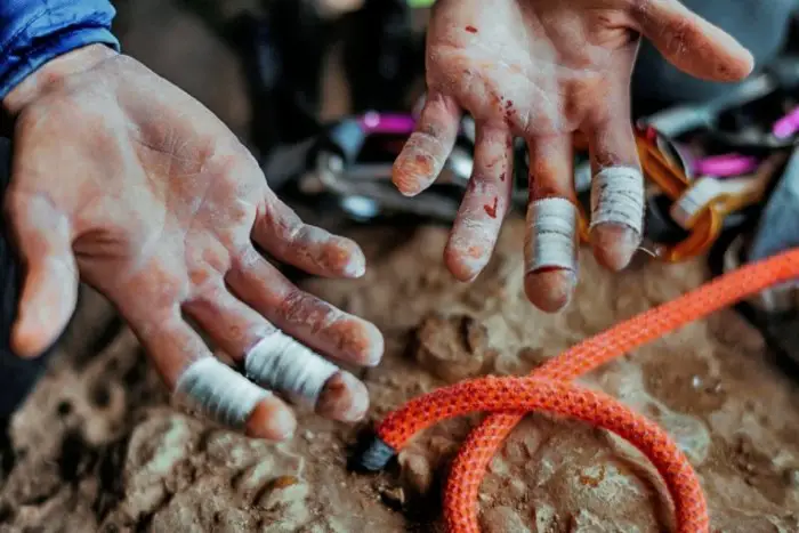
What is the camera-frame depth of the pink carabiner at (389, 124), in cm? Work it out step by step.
Edges: (359, 122), (415, 123)
Real size across the view ≈ 2.5 cm
Size in pixels = √((415 − 359)² + (123 − 122)²) = 56 px
Focal length ≈ 2100 px
Depth = focal length × real size / size in pixels = 2100 × 2.5 / 56 = 93.8 cm
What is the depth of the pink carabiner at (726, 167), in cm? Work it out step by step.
Edges: (694, 168), (758, 161)
Real size across the view ≈ 2.7 cm
Size in pixels = √((758 − 694)² + (168 − 161)²) = 64 px
Depth = focal length × real size / size in pixels = 2100 × 2.7 / 64 = 88.6 cm
